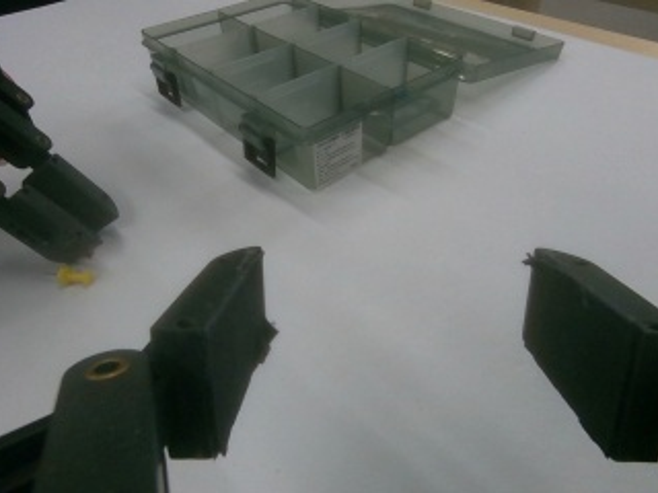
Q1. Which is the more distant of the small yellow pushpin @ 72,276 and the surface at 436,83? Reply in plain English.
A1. For the small yellow pushpin @ 72,276 versus the surface at 436,83, the deeper object is the surface at 436,83.

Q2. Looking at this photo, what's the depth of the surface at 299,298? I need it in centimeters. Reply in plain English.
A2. In this image, the depth of the surface at 299,298 is roughly 20.7 cm.

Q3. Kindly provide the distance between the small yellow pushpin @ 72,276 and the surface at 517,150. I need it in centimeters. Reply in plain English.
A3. In the real scene, the small yellow pushpin @ 72,276 and the surface at 517,150 are separated by 25.9 cm, point to point.

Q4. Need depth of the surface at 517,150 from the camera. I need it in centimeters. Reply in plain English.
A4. Along the camera's viewing axis, the surface at 517,150 is 27.6 cm out.

